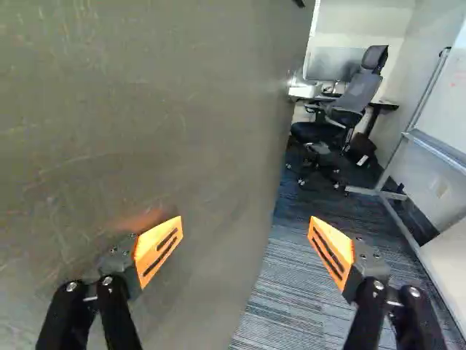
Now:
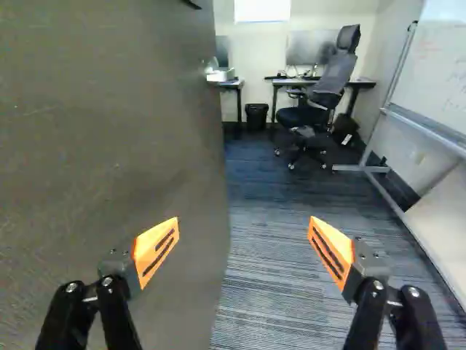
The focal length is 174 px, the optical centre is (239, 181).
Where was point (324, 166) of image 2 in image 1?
[336, 186]
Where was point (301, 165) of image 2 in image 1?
[312, 183]
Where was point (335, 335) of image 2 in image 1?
out of view
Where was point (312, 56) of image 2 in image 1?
[334, 73]
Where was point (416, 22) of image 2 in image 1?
[449, 48]
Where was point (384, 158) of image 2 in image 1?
[401, 185]
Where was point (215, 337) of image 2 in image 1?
out of view
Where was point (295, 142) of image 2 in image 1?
[307, 158]
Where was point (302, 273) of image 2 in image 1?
[303, 301]
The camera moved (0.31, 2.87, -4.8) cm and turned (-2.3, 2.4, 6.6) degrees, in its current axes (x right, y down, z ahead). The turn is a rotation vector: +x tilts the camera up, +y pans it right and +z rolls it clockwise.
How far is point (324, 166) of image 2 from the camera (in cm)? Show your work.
Same point in image 1: (336, 186)
Lens distortion: small
Without the rotation = (336, 186) rotated by (2.3, -2.4, -6.6) degrees = (326, 168)
Disparity in x = 326 − 324 = 2 px, too small to triangulate
Depth ≈ 191.5 cm
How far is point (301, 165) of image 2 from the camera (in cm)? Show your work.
Same point in image 1: (312, 183)
Lens distortion: small
Without the rotation = (312, 183) rotated by (2.3, -2.4, -6.6) degrees = (303, 168)
Disparity in y = 168 − 165 = 3 px, too small to triangulate
Depth ≈ 197.4 cm
